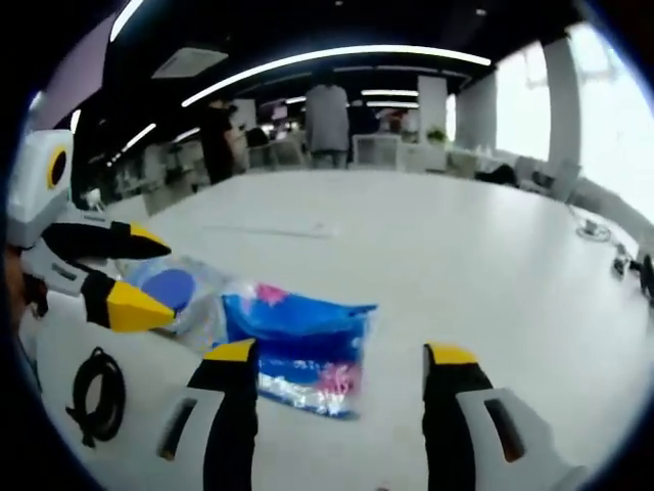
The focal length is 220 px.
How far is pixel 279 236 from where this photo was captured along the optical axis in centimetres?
35.7

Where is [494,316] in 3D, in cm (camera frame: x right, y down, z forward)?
(16.3, 7.0, 17.5)

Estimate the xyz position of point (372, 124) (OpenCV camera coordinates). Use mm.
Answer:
(360, -1282, 1937)

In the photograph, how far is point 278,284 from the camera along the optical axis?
247mm

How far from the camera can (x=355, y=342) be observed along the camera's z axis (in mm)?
138

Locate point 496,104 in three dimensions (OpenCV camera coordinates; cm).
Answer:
(291.4, -265.4, 247.9)

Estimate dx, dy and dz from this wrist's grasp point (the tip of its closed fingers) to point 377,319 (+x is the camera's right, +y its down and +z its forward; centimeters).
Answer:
(2.7, 1.1, 6.7)

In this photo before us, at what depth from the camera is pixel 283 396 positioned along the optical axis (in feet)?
0.419

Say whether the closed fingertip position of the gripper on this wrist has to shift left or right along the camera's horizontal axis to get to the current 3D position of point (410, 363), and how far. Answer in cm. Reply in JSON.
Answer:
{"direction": "right", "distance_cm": 4.7}

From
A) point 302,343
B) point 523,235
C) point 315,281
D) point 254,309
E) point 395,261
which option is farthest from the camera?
point 523,235

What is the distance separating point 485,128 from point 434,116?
4.546 feet

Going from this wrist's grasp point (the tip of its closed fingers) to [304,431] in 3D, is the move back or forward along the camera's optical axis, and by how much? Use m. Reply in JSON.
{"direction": "back", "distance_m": 0.022}

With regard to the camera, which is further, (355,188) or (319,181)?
(319,181)

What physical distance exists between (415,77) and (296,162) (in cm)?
425.2

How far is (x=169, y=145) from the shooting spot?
11.345ft

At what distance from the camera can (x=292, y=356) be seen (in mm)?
151

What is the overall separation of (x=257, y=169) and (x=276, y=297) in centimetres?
261.3

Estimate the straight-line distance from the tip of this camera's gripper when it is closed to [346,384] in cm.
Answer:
4.0

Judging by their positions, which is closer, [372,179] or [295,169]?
[372,179]

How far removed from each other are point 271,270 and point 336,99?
1.964 m

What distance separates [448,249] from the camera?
11.58 inches

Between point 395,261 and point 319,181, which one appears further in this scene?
point 319,181

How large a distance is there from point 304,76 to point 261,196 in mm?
5053

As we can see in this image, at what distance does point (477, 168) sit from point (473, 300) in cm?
255.8

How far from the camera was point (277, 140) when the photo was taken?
2175mm

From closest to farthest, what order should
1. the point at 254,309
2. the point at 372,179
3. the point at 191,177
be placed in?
the point at 254,309 < the point at 372,179 < the point at 191,177

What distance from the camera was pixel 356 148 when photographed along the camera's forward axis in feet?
6.123
